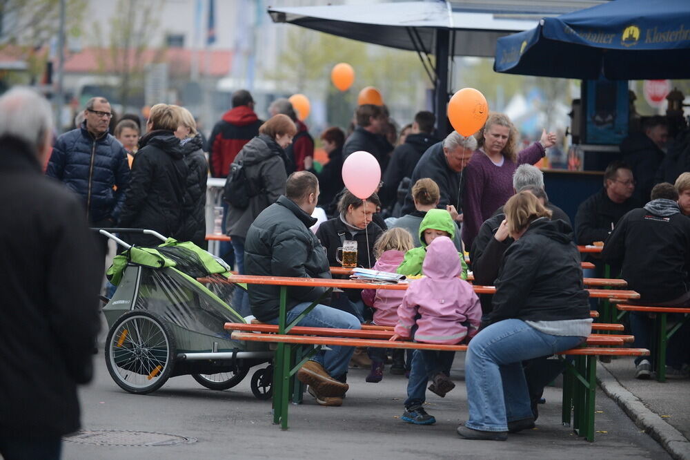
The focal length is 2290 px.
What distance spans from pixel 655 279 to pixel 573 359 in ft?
13.5

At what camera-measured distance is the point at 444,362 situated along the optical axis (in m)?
15.2

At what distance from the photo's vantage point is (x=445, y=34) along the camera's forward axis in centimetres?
2827

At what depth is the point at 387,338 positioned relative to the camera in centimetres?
1599

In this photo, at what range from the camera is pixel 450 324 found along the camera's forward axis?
14461 mm

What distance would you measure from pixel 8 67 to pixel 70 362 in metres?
56.1

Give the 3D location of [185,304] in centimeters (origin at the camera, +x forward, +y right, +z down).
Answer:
(1706, -118, 55)

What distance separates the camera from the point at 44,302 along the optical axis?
757 centimetres

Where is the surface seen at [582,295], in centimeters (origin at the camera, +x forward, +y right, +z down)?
(1406, 146, 40)

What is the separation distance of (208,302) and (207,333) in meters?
0.26

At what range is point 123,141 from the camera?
2447 centimetres

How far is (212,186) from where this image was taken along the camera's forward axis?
88.0 feet

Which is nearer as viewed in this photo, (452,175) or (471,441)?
(471,441)

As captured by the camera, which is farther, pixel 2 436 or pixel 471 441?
pixel 471 441

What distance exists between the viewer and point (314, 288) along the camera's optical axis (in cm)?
1535

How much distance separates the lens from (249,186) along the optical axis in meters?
22.1

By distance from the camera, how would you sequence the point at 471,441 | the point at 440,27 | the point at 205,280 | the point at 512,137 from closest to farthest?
the point at 471,441, the point at 205,280, the point at 512,137, the point at 440,27

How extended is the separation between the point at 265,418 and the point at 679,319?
5.09 meters

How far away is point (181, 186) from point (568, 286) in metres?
6.70

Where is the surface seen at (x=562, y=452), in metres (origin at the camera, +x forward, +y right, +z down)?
(13.96, 1.32, 1.35)

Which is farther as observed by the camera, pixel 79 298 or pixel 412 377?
pixel 412 377

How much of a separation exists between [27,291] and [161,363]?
9370 millimetres

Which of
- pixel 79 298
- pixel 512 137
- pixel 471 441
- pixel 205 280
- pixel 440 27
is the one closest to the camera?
pixel 79 298
